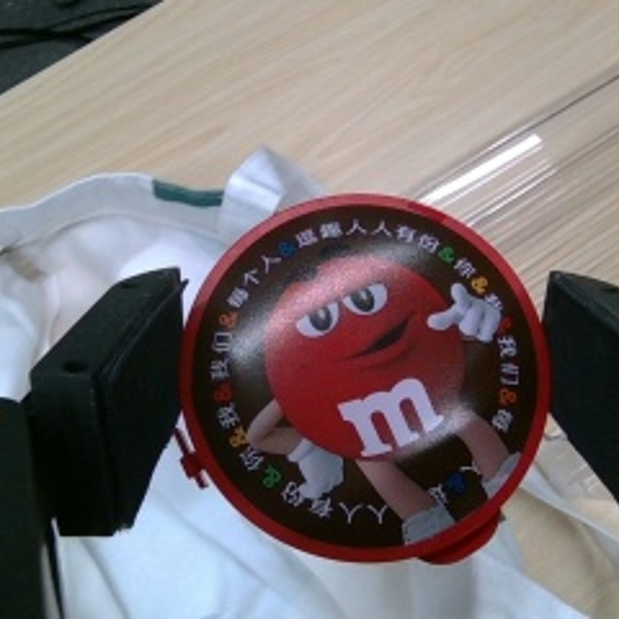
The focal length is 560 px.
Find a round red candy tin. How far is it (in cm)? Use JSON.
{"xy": [362, 364], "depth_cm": 8.9}
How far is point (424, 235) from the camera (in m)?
0.093
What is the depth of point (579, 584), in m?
0.271
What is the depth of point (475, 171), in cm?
33.7
